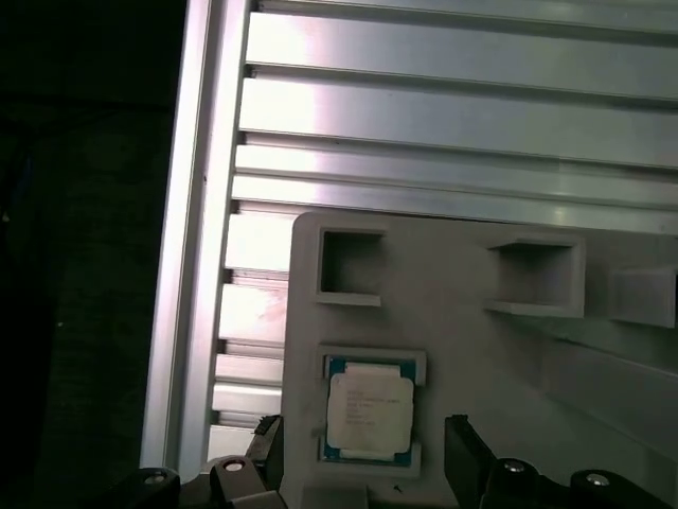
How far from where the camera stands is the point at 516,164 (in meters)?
0.24

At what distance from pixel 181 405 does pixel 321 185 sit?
0.488 feet

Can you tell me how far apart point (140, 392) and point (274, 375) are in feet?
3.19

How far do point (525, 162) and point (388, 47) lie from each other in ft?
0.34

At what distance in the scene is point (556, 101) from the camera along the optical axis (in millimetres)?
240

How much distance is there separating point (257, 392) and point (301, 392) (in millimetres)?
26

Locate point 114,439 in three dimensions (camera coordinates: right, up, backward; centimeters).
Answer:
(-56.2, -45.2, -104.7)

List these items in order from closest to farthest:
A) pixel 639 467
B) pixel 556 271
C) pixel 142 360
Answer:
pixel 556 271, pixel 639 467, pixel 142 360

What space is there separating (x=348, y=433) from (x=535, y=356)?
0.11 m

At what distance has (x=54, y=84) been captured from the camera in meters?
1.08

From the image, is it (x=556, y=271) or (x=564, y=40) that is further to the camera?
(x=564, y=40)

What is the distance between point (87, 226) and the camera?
42.06 inches

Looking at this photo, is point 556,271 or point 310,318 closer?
point 556,271

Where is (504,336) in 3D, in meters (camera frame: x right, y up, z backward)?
(0.091, -0.042, -0.229)

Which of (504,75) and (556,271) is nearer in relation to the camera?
(556,271)

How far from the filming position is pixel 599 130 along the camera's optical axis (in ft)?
0.78

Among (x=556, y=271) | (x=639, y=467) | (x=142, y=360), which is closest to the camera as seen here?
(x=556, y=271)

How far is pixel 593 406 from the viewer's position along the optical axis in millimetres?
185

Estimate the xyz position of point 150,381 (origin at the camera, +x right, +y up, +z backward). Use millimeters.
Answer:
(-106, -68, -236)

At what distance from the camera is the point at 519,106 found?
0.24 metres

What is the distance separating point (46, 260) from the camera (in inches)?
42.04

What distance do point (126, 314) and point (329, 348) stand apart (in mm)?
996

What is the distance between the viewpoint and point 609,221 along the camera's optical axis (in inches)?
9.35
